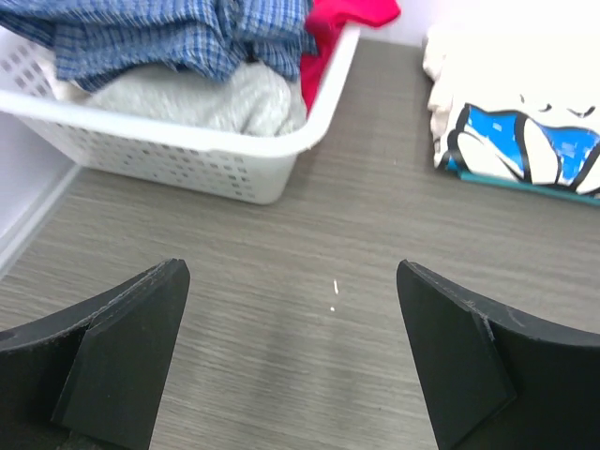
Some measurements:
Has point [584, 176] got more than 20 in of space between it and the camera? no
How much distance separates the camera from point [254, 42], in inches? 10.1 in
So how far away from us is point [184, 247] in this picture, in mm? 288 mm
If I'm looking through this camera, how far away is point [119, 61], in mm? 229 mm
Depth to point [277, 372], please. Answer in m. 0.236 m
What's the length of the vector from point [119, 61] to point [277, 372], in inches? 8.7 in
